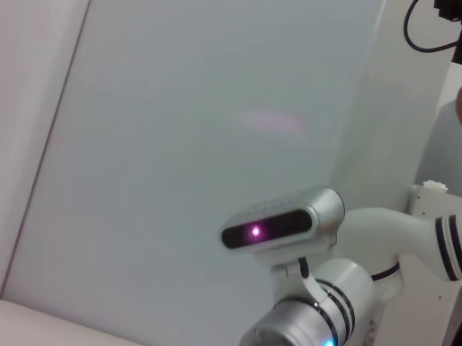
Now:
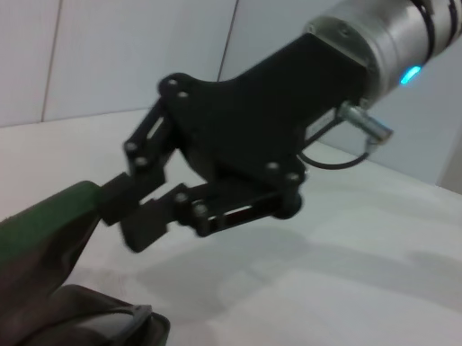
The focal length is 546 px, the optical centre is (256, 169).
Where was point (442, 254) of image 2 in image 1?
out of view
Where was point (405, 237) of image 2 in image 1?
out of view
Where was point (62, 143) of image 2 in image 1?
out of view
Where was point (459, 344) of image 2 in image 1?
out of view
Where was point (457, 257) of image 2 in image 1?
out of view
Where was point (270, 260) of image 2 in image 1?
out of view
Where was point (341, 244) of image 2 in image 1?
out of view
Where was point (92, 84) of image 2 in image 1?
out of view
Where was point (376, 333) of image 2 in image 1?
out of view
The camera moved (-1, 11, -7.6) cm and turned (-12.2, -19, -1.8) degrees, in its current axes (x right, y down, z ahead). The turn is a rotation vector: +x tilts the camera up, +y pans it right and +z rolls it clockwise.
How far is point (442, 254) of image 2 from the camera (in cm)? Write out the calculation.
Match in image 1: out of view, so can't triangulate
Depth ≈ 55.7 cm
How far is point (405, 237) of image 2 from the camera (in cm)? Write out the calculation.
Match in image 1: out of view, so can't triangulate
Depth ≈ 57.3 cm
